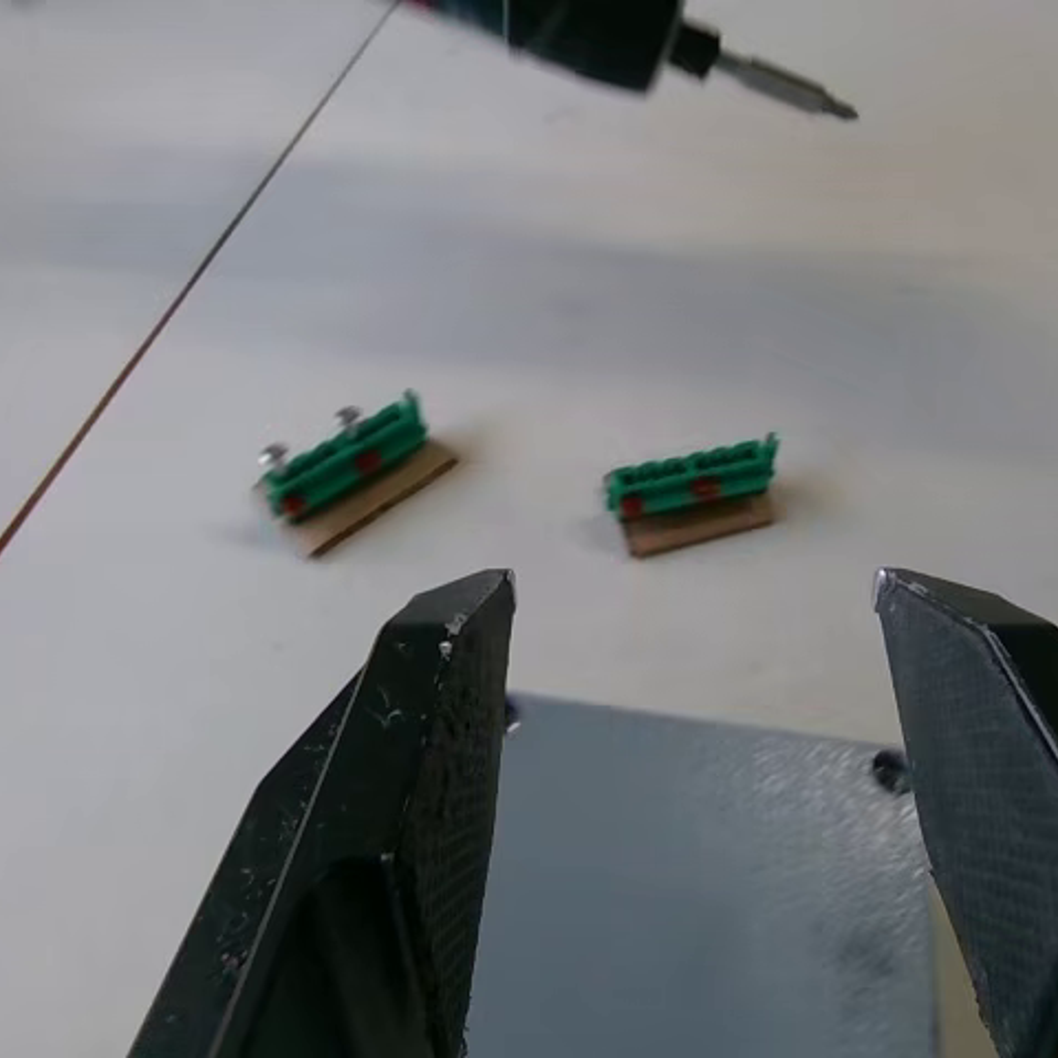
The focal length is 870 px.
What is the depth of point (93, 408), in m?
0.263
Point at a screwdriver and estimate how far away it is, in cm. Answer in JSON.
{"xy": [613, 42], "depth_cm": 22.1}
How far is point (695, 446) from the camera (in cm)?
26.2
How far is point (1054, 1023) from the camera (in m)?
0.063
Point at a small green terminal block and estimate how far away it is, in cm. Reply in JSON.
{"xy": [662, 486], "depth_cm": 23.3}
